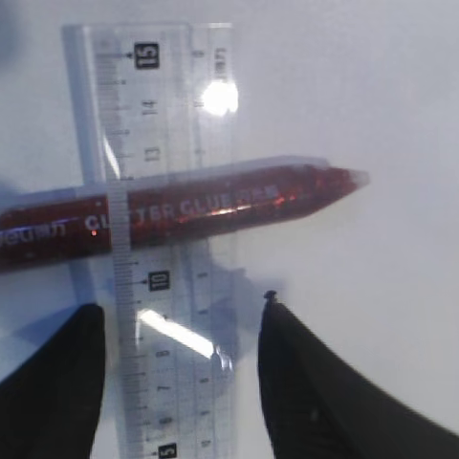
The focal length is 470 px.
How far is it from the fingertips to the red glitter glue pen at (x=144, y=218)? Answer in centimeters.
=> 3.5 centimeters
